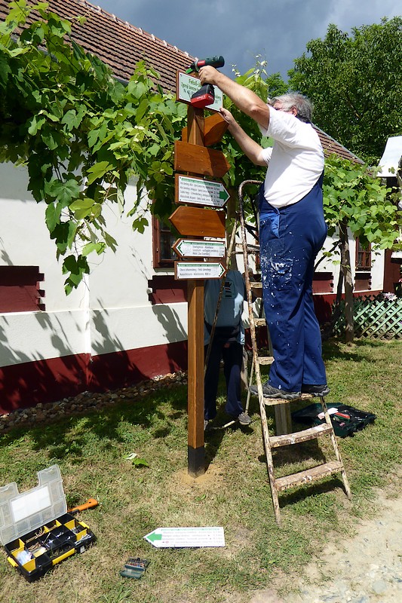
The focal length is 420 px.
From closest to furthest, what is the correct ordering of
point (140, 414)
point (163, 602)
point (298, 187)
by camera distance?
point (163, 602)
point (298, 187)
point (140, 414)

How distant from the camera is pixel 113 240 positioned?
3.43 metres

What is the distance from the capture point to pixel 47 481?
2.92 meters

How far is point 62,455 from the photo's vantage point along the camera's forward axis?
13.3ft

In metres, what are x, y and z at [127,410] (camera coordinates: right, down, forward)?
(-0.94, 1.39, 5.38)

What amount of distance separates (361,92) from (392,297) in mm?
17675

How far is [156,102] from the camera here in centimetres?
355

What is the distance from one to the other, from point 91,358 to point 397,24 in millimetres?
27811

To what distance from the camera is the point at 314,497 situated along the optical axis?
3176 millimetres

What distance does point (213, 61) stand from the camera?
3.09 meters

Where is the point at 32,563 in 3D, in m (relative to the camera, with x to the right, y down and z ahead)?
(-1.00, 1.55, 2.51)

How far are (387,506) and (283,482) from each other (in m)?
0.84

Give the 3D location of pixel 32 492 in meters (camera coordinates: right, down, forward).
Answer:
(-1.10, 1.25, 2.78)

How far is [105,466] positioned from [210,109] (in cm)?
317

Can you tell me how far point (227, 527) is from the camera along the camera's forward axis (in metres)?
2.90

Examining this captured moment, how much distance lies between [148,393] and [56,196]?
3631 mm

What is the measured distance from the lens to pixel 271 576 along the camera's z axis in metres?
2.42

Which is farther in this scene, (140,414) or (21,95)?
(140,414)

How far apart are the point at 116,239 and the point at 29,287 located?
1.51 meters

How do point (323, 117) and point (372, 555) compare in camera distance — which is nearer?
point (372, 555)

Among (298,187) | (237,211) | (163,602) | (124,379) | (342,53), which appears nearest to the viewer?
(163,602)

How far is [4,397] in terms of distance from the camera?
5.07 meters

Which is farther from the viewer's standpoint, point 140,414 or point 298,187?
point 140,414
